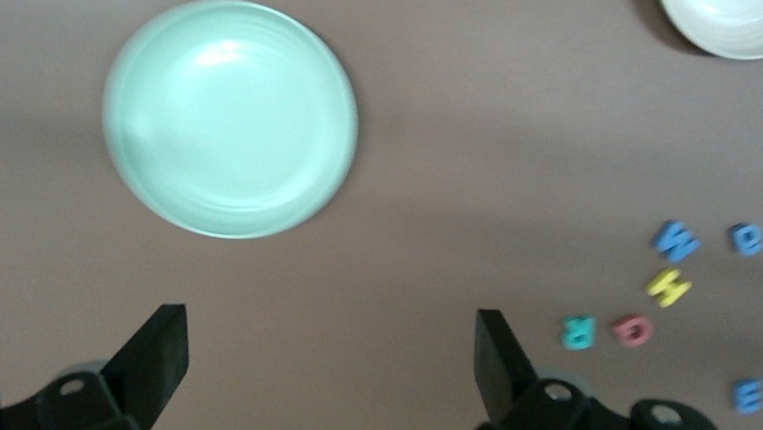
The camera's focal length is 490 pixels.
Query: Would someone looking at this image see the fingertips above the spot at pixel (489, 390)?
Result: Yes.
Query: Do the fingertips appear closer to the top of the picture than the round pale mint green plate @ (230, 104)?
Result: No.
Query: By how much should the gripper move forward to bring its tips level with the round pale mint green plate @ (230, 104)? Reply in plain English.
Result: The axial distance from the jaws to the round pale mint green plate is 26 cm.
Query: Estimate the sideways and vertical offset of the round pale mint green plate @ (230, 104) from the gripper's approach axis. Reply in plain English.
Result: To line the gripper up with the round pale mint green plate @ (230, 104) in its own frame, it should move 10 cm left and 8 cm up.
